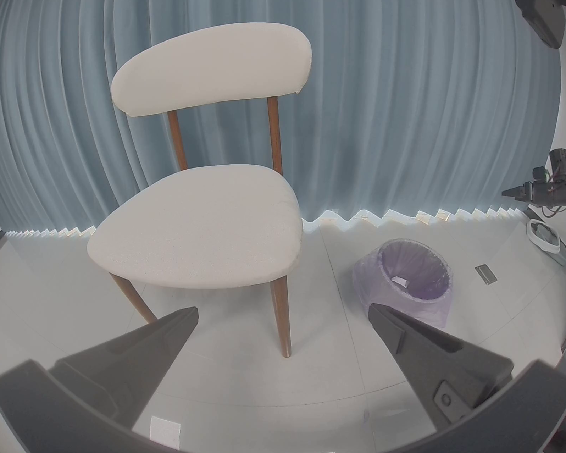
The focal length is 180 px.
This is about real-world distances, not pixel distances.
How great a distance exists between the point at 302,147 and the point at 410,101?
51.7 centimetres

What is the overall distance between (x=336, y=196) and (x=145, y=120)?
935 mm

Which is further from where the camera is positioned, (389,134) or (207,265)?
(389,134)

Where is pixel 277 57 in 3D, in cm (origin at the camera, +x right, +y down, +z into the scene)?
(-1.0, -33.5, 28.0)

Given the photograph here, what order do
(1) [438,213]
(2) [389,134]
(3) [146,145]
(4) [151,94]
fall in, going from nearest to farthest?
(4) [151,94], (3) [146,145], (2) [389,134], (1) [438,213]

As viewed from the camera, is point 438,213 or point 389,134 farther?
point 438,213

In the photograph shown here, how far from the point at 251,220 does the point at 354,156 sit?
648 mm

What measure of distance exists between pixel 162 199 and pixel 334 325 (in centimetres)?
61.9

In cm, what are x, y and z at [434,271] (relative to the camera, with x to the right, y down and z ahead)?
(46.0, 14.1, 45.9)

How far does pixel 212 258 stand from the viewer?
23.0cm

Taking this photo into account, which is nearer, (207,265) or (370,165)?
(207,265)

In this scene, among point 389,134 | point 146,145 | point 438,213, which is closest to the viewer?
point 146,145

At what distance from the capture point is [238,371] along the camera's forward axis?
45.3 centimetres

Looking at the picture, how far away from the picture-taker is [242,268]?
0.220 meters

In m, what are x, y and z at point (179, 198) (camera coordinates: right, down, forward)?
(-0.212, -0.056, 0.345)

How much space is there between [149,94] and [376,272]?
0.735 metres

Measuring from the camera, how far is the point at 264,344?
52.1 centimetres

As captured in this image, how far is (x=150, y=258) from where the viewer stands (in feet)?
0.740

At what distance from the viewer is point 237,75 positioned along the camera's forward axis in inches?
12.75

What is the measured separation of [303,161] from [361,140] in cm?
26.1

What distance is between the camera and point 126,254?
227 millimetres

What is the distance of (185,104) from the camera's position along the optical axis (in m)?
0.373

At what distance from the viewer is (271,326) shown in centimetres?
56.8
